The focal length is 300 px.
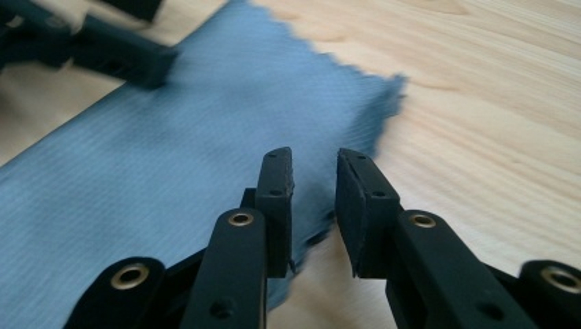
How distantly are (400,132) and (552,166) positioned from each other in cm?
6.2

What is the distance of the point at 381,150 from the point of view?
130 millimetres

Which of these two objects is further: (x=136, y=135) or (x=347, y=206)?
(x=136, y=135)

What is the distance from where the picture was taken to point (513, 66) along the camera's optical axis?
0.152m

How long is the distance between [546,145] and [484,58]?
56 millimetres

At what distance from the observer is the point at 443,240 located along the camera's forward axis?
0.205ft

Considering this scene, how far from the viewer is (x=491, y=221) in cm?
11.2

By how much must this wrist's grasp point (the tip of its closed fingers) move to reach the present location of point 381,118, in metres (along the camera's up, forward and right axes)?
(0.027, 0.023, 0.033)

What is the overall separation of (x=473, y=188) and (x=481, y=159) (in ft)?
0.050

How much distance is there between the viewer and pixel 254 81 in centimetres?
15.3

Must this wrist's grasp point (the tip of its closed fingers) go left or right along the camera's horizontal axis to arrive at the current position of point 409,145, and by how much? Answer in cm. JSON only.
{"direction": "right", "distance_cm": 4.3}

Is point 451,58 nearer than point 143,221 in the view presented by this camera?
No

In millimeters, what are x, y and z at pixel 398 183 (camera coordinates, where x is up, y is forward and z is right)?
(-8, 121, 44)

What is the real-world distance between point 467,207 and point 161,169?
12.7cm

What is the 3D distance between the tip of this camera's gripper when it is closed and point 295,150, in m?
0.024

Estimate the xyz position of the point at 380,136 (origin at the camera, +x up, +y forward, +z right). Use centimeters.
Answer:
(1.2, 13.3, 4.0)

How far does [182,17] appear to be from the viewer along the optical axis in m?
0.182

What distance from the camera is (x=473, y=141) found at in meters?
0.130

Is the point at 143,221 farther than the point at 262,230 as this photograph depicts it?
Yes

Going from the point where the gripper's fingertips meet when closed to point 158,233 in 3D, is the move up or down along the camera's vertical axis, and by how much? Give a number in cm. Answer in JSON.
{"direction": "down", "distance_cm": 2.0}

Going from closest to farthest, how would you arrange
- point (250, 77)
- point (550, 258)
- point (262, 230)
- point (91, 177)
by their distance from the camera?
1. point (262, 230)
2. point (550, 258)
3. point (91, 177)
4. point (250, 77)

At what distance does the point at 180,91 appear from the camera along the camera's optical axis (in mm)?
151

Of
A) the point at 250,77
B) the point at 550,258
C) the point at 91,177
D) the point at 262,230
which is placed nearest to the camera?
the point at 262,230

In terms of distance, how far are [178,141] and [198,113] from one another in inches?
0.70

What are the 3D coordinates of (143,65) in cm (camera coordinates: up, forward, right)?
(4.4, 13.2, -6.5)

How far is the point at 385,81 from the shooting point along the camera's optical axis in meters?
0.149

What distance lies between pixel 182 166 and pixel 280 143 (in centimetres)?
4.3
